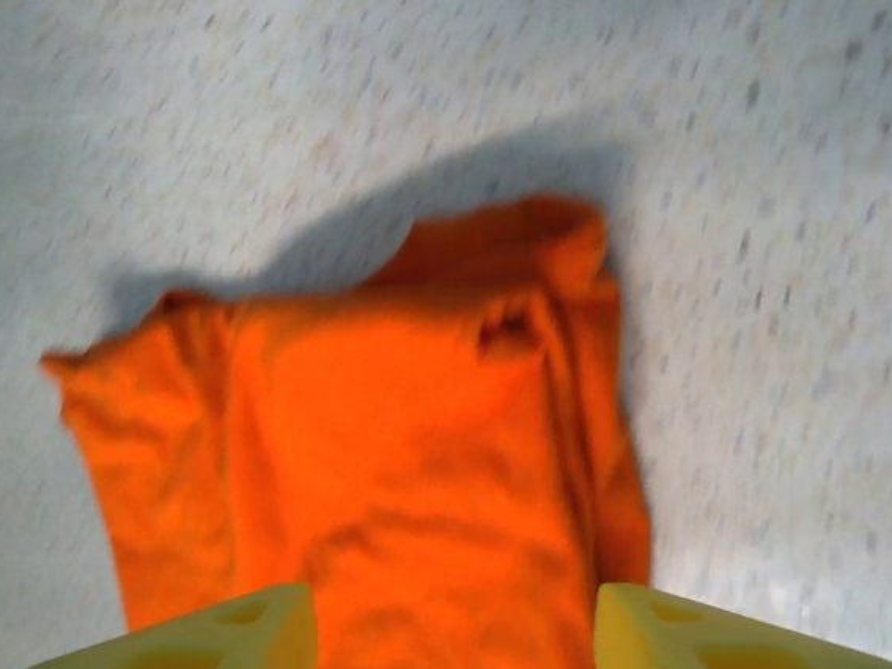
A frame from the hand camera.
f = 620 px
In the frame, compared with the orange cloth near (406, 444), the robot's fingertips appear lower.
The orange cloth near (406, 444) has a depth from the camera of 8 inches.
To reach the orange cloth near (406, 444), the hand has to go left.
